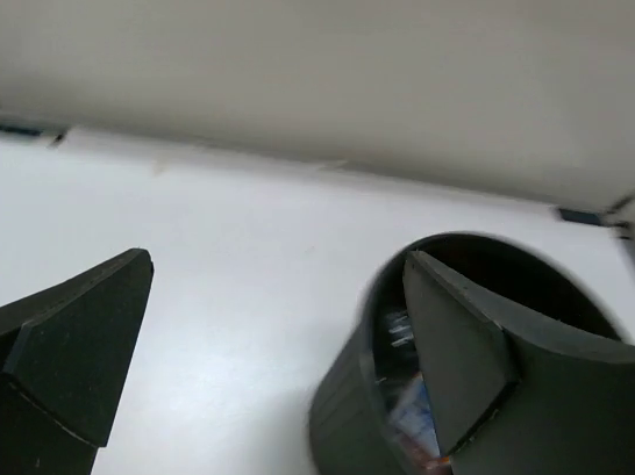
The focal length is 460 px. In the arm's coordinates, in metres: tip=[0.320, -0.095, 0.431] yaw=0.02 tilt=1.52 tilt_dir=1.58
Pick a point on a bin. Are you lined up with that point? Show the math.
Bin: at (364, 419)
Going straight down, the gripper lands at: (190, 453)
Offset right in the image ~ 0.107 m
Offset up in the image ~ -0.005 m (measured parallel to the ground, though from here the point appears above the landing spot)
Image right, in the arm's axes = (cos(yaw), sin(yaw)) = (cos(0.02), sin(0.02)) = (1.000, 0.020)
Image up, in the arm's axes = (-sin(yaw), cos(yaw)) = (-0.020, 1.000)
Move = offset right * image right + offset up * image up = 0.107 * (1.000, 0.020) + (-0.005) * (-0.020, 1.000) = (0.107, -0.003) m
Goal = tip + move = (0.320, -0.095) + (0.107, -0.003) = (0.427, -0.098) m
Length of the move = sqrt(0.107**2 + (-0.003)**2) = 0.107 m
Lined up (within 0.02 m)? 0.107 >= 0.02, so no
